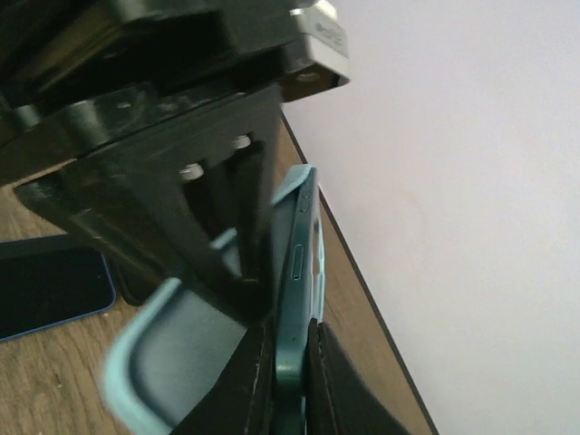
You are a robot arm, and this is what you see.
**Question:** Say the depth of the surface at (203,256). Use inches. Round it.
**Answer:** about 4 in

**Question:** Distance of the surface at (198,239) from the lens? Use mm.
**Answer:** about 95 mm

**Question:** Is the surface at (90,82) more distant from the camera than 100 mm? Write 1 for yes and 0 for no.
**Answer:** 0

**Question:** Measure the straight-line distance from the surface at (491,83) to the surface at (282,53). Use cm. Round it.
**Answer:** about 45 cm

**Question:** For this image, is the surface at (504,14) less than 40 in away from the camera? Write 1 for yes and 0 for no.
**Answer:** 1

